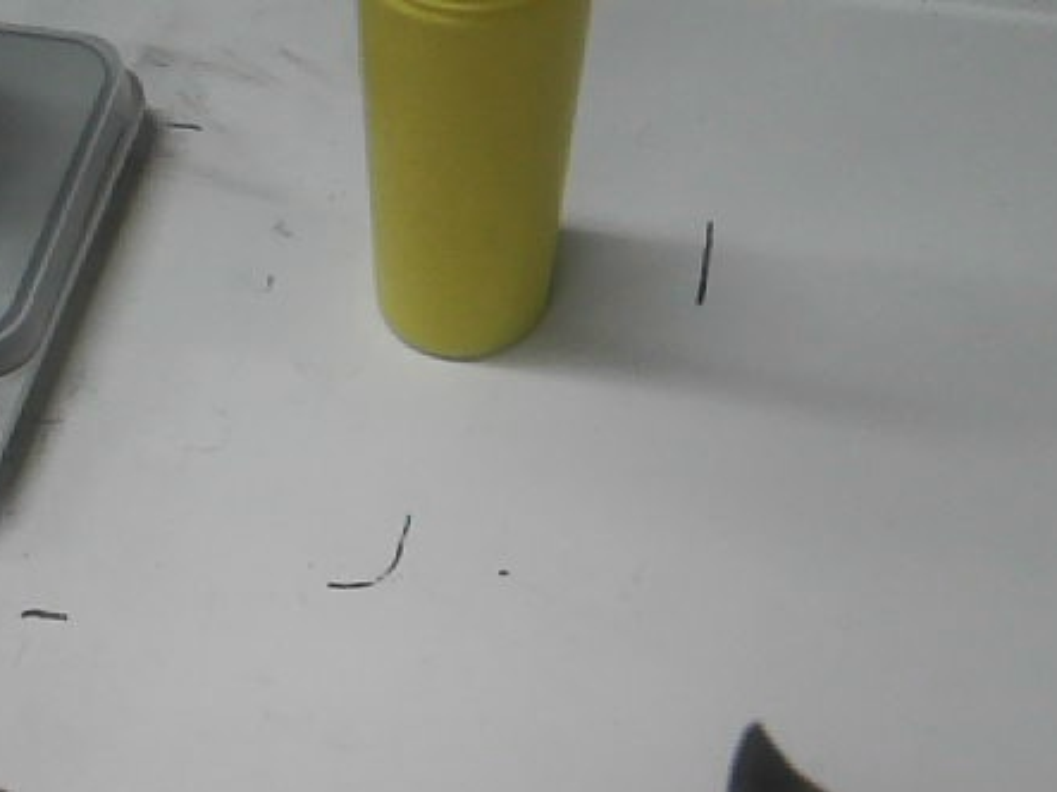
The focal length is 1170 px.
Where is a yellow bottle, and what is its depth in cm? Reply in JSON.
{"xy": [468, 77], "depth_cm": 29.9}
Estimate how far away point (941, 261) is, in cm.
42.3
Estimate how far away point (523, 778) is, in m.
0.349
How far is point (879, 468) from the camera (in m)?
0.388
